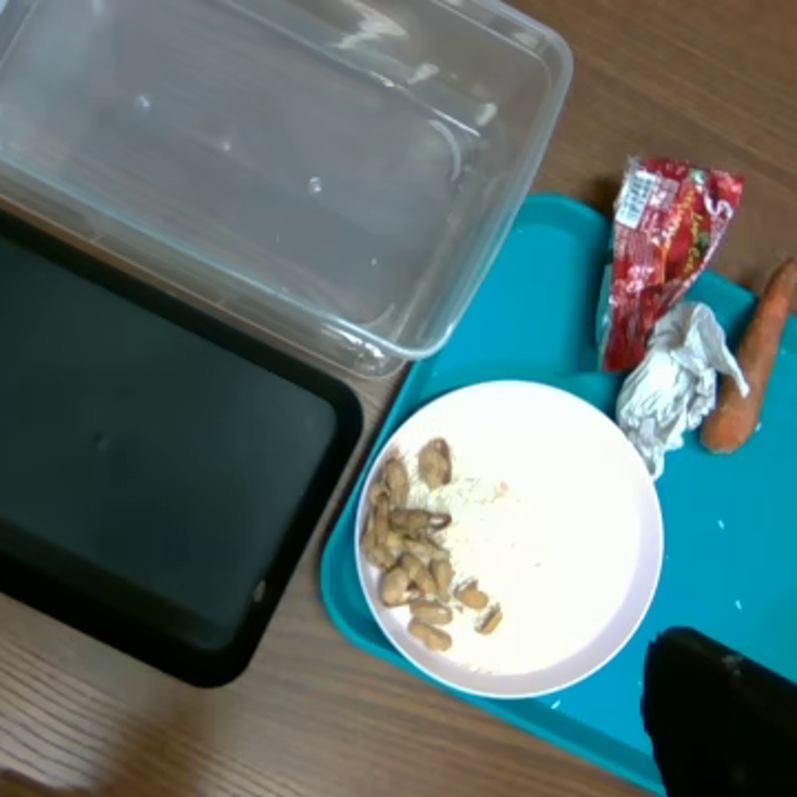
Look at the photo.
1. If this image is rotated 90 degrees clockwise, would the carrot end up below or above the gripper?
Below.
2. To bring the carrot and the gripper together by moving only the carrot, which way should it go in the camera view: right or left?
Left.
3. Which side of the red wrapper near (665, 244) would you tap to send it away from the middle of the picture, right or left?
Left.
